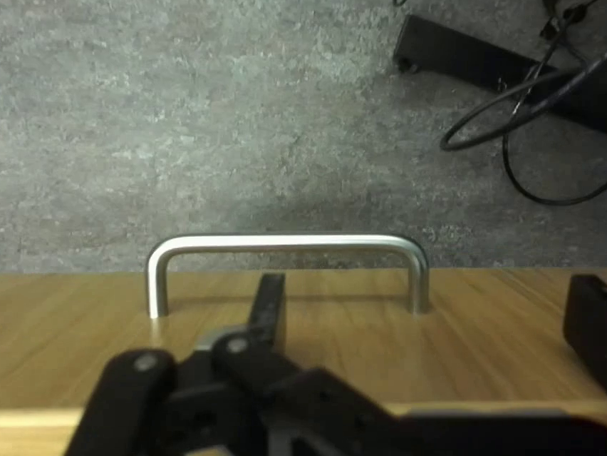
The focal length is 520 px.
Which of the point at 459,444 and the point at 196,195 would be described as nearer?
the point at 459,444

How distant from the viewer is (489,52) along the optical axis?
0.901 meters

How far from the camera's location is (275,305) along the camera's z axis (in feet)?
0.444

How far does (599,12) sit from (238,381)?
1.076 m

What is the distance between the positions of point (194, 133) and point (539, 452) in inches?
36.51

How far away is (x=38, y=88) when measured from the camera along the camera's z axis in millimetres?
931

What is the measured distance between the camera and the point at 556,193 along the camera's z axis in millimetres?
971

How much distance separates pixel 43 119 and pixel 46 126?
13 mm

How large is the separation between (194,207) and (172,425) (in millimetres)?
885

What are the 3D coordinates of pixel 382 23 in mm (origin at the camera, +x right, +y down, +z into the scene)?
(142, -368, 937)

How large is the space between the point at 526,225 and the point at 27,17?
0.967 m

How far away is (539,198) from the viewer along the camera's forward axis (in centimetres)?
96.9

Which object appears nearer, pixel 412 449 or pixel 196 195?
pixel 412 449

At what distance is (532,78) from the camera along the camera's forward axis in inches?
35.77

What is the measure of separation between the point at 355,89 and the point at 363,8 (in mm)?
142

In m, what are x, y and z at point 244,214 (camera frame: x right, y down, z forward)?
(-0.109, -0.025, 0.981)

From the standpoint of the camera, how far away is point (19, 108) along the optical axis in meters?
0.935

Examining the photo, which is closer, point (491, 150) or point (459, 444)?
point (459, 444)

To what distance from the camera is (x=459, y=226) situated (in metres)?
0.986

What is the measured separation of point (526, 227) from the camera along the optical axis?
981 millimetres

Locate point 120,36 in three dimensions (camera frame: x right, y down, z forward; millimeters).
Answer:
(-320, -334, 926)
